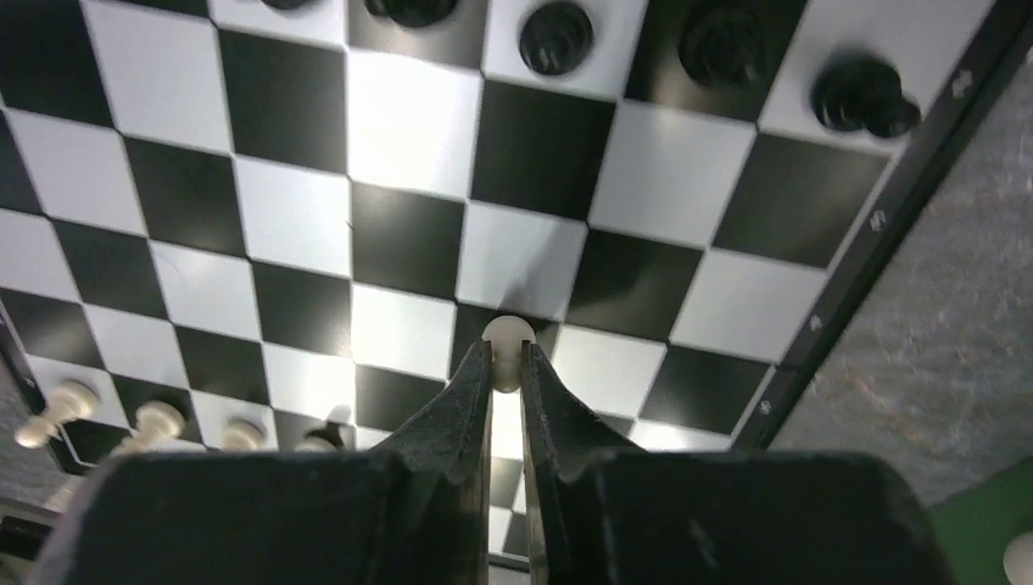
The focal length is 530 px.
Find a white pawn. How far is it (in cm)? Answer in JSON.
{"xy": [73, 401], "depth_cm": 19.5}
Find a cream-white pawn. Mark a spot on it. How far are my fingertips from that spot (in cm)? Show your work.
Where the fingertips would meet: at (507, 356), depth ~ 14.9 cm
Cream-white pawn: at (241, 435), depth ~ 19.5 cm
Ahead = object depth - fingertip depth = 19.5 - 14.9 = 4.6 cm
Right of the fingertips ~ -10.0 cm
Down from the fingertips ~ 3.6 cm
Straight-line distance = sqrt(ahead**2 + right**2 + down**2) = sqrt(4.6**2 + (-10.0)**2 + 3.6**2) = 11.6 cm
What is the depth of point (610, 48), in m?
0.11
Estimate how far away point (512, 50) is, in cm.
11.4
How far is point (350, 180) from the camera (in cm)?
13.7
